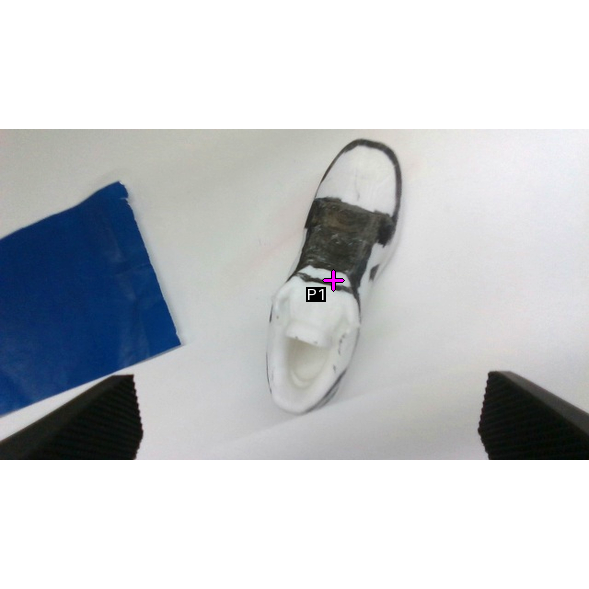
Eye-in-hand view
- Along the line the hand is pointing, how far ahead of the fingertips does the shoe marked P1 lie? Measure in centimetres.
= 10.1
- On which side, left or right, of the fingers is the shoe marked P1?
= right
